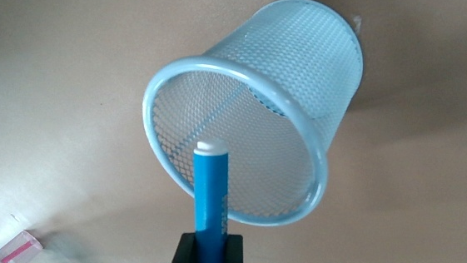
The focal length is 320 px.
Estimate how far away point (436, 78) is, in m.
0.172
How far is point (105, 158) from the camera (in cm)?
41.7
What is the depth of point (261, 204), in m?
0.169
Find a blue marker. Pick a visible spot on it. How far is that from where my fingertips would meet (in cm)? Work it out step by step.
Where the fingertips would meet: at (214, 254), depth ~ 16.4 cm
Blue marker: at (210, 152), depth ~ 14.1 cm
Ahead = object depth - fingertip depth = 14.1 - 16.4 = -2.3 cm
Right of the fingertips ~ 0.0 cm
Down from the fingertips ~ -5.3 cm
Straight-line distance = sqrt(ahead**2 + right**2 + down**2) = sqrt((-2.3)**2 + 0.0**2 + (-5.3)**2) = 5.8 cm
